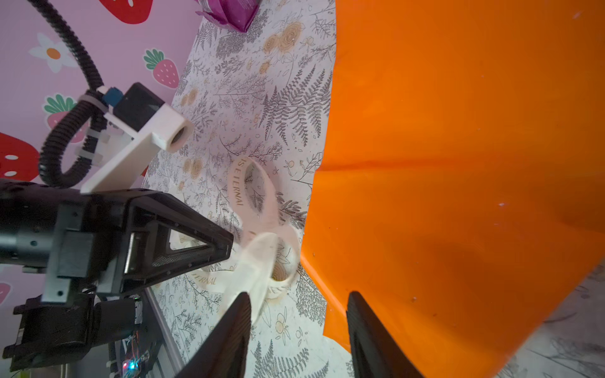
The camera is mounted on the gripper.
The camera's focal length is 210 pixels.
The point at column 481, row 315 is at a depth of 116mm.
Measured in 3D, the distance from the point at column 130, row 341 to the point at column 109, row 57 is 566mm.
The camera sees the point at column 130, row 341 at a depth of 376mm.
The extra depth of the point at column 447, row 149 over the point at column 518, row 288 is 37mm.
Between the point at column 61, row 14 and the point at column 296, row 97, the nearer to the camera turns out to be the point at column 296, row 97.
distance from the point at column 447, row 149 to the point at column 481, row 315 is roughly 96mm
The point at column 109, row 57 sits 492mm from the camera.
